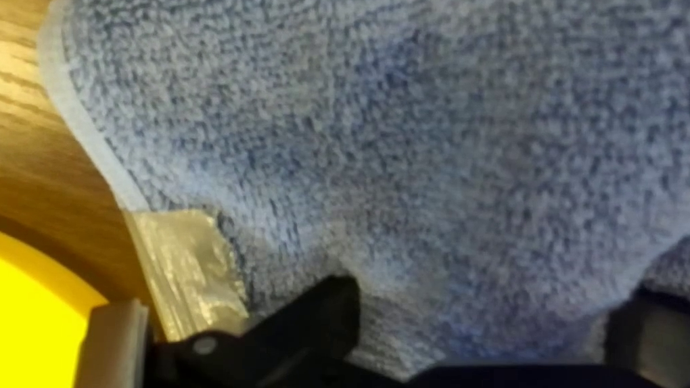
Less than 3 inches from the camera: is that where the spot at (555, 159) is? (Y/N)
N.
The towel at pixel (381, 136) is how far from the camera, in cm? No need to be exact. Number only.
12
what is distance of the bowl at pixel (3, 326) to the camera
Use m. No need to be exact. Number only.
0.17
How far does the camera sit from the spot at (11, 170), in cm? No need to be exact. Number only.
15
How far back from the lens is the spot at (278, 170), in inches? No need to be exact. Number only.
5
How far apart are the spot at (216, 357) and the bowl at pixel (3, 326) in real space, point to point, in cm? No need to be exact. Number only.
12
